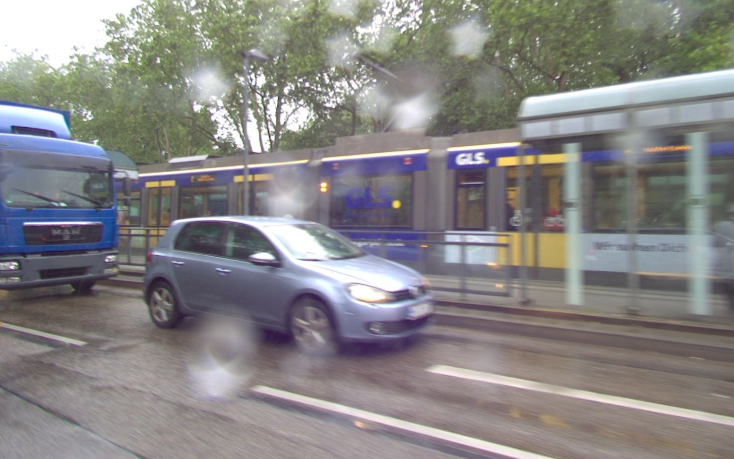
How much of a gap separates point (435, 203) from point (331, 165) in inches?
115

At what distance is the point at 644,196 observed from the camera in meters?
6.05

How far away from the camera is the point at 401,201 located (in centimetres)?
1120

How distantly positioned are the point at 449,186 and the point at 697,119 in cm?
522

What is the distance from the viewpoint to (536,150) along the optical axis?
957 centimetres

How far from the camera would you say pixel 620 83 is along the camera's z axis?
21.1ft

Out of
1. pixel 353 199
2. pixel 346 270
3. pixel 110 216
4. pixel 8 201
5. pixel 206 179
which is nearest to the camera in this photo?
pixel 346 270

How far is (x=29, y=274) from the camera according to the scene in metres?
8.80

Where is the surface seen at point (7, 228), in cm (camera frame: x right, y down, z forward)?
(-602, -2, 848)

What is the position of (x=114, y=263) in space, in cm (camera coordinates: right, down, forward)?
(-497, 64, 997)

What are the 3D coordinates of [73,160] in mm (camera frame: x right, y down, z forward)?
(-5540, -1277, 9509)

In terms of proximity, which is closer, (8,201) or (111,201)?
(8,201)

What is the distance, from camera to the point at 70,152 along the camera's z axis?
9.53 m

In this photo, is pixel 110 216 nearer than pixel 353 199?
Yes

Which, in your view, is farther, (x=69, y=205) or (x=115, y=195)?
(x=115, y=195)

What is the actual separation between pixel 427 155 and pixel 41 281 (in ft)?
25.3

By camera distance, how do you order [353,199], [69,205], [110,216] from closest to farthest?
[69,205] < [110,216] < [353,199]

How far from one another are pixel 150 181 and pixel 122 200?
6.42m

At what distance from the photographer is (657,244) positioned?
8.44m

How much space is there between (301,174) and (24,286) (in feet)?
20.6

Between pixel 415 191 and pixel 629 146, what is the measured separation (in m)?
4.54

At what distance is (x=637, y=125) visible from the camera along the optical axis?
613 centimetres

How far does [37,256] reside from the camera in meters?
8.91
